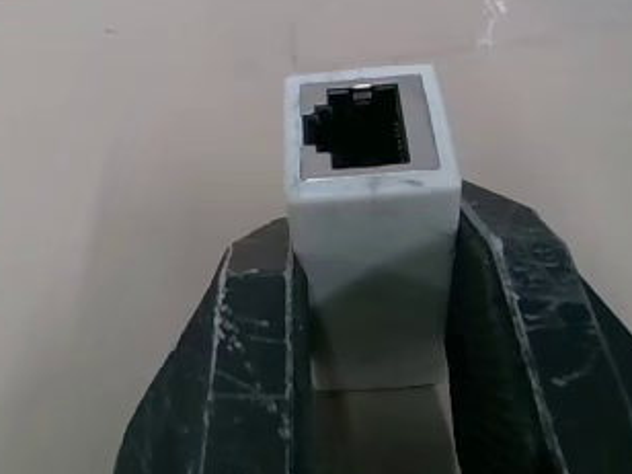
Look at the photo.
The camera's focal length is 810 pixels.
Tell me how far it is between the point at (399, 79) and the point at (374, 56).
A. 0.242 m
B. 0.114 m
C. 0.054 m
C
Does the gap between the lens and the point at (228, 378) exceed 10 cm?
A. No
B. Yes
A
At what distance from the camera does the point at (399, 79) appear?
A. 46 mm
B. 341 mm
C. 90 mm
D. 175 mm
C
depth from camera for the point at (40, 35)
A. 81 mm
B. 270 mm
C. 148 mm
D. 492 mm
C
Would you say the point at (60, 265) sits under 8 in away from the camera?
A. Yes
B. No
A
